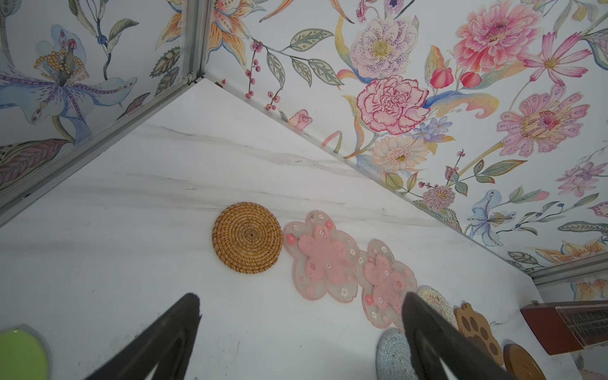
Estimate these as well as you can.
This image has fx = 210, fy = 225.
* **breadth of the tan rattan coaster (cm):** 10
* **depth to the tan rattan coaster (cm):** 33
